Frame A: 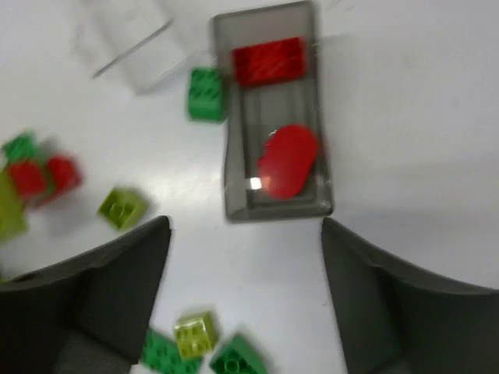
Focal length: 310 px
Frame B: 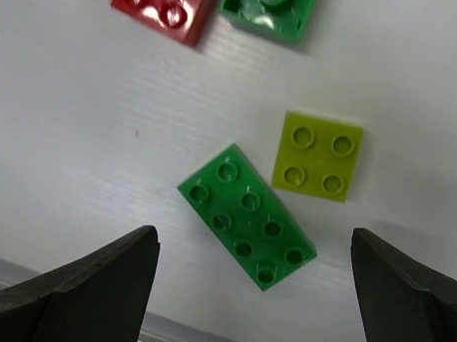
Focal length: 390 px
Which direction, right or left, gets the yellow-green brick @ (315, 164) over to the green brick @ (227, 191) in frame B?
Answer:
Left.
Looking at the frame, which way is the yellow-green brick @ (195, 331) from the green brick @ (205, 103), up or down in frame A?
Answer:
Down.
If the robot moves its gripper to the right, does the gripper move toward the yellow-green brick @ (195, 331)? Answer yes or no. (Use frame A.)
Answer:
No.
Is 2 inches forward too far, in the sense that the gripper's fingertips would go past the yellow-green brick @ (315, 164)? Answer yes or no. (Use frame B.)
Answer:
Yes.
